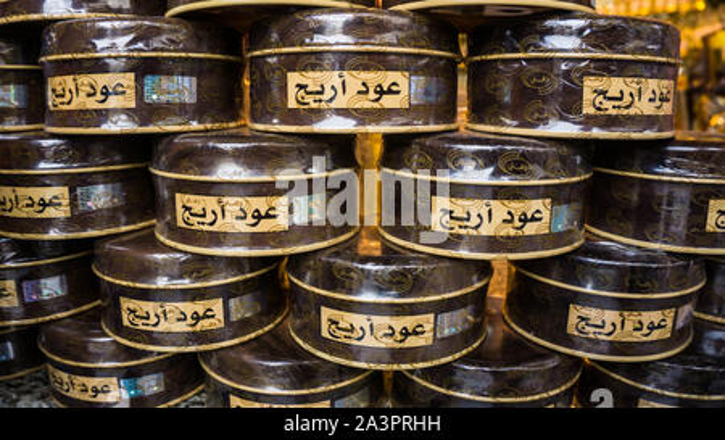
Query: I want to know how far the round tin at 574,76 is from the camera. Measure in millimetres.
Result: About 317 mm.
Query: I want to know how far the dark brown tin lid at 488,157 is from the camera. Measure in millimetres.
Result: About 313 mm.
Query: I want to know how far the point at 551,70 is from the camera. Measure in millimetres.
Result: About 319 mm.
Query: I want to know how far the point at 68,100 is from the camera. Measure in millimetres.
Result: About 343 mm.
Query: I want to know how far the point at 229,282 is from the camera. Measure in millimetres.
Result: About 346 mm.
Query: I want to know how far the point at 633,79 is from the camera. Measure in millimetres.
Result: About 321 mm.
